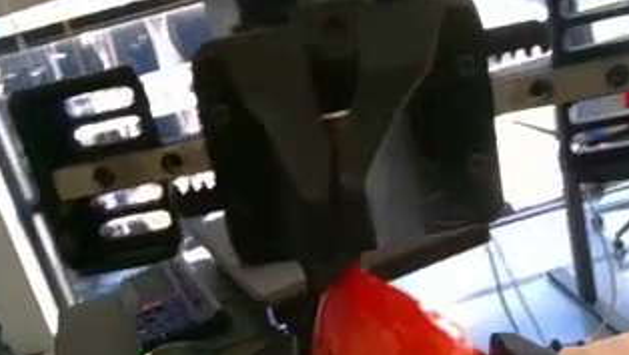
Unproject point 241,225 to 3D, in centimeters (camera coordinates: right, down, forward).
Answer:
(-1.9, 1.3, 17.2)

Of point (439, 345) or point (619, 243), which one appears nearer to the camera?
point (439, 345)

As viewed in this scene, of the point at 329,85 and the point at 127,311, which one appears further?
the point at 127,311

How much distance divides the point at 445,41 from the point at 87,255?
11.8cm

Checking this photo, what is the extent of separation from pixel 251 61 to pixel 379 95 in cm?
3.4

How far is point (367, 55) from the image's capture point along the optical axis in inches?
6.14

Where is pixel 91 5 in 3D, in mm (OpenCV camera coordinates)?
(-1127, -862, 3422)

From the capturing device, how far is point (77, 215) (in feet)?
0.620

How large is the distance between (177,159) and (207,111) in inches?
1.08

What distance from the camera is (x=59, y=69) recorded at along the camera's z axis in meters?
3.482

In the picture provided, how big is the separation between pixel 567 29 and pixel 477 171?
0.153 ft

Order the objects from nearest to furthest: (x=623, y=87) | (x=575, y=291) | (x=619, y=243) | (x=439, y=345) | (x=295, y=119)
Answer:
1. (x=439, y=345)
2. (x=295, y=119)
3. (x=623, y=87)
4. (x=575, y=291)
5. (x=619, y=243)

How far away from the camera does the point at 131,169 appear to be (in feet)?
0.600

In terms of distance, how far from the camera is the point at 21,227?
3380 mm

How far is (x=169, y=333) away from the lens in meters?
1.022

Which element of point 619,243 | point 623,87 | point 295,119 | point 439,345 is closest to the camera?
point 439,345

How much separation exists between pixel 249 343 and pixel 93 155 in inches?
32.35

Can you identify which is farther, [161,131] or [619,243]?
[619,243]

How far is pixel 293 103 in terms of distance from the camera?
15.0cm

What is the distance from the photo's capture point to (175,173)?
0.183 meters

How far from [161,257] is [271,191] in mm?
51

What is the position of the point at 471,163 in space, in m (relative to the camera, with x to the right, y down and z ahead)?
(0.039, -0.003, 0.162)

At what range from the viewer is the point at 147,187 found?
0.196 meters
